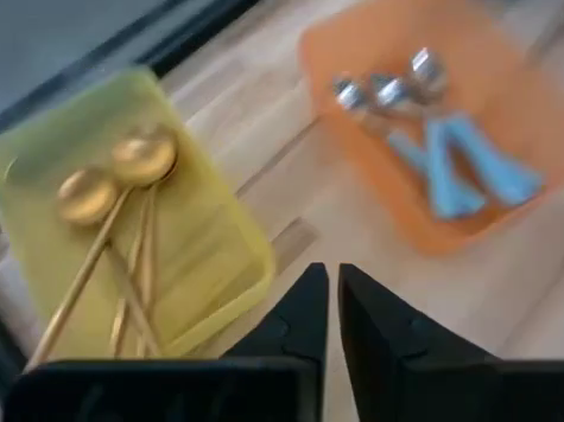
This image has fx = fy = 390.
<question>What move do the gripper fingers need, in their own frame, to reach the orange bin at (363, 43)? Roughly is fine.</question>
<answer>Right 4 centimetres; up 8 centimetres; forward 24 centimetres</answer>
